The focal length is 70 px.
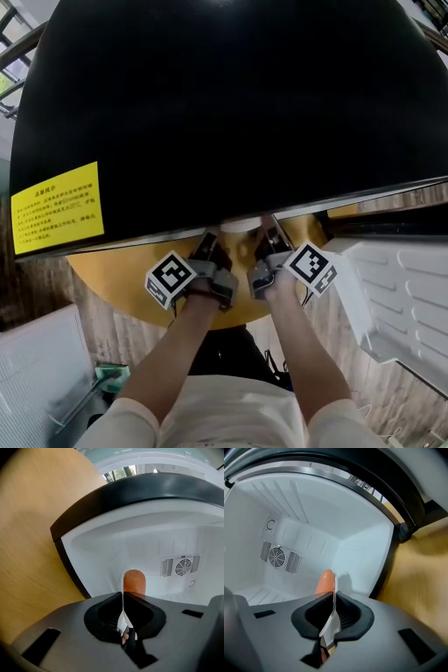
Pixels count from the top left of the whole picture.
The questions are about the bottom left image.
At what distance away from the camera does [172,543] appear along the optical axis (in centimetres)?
18.0

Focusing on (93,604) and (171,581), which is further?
(171,581)

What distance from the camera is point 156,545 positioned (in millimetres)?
207

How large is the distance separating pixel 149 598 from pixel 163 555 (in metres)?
0.218

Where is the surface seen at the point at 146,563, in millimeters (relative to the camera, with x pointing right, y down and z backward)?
(144, 14, -251)

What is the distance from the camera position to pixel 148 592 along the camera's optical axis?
0.313 metres

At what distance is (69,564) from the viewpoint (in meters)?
0.078

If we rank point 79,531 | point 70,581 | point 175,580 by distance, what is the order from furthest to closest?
point 175,580
point 70,581
point 79,531

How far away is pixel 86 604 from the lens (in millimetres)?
70

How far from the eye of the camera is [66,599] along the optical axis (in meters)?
0.097

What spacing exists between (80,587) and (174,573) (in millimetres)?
350

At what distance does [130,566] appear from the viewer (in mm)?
283

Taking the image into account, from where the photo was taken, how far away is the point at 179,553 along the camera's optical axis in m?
0.181

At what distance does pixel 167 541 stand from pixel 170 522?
0.230 feet

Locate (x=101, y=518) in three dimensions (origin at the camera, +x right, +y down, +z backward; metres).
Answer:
(-0.008, -0.028, -0.042)

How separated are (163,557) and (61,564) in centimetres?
31.0

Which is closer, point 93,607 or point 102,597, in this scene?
point 93,607
